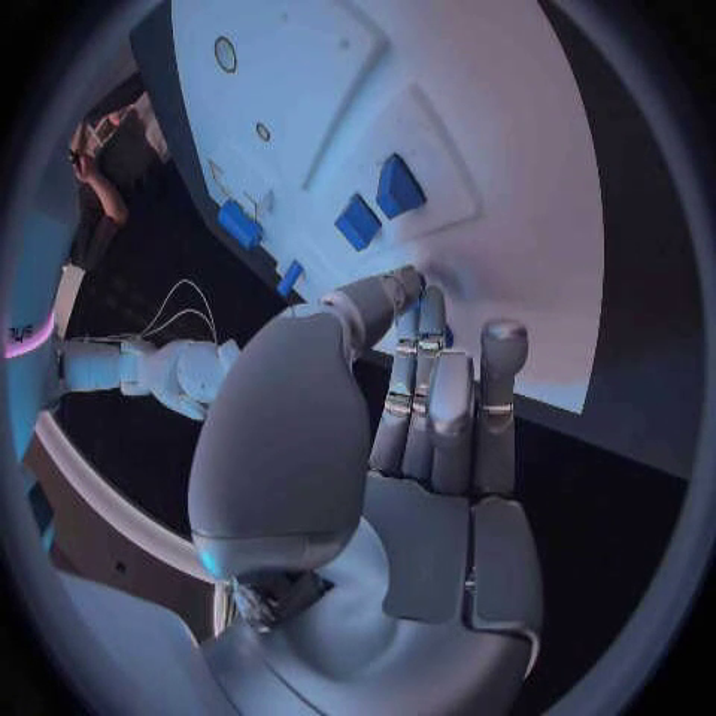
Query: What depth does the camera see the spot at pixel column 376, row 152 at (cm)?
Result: Somewhere near 7.6 centimeters.
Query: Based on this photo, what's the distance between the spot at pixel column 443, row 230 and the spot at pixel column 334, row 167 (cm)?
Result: ~7.0 centimeters
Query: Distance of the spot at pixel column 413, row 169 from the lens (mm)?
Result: 72 millimeters from the camera.
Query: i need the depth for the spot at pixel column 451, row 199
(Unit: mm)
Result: Approximately 73 millimeters.
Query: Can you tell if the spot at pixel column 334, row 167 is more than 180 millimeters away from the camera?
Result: nope
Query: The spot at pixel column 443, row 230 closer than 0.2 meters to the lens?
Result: yep
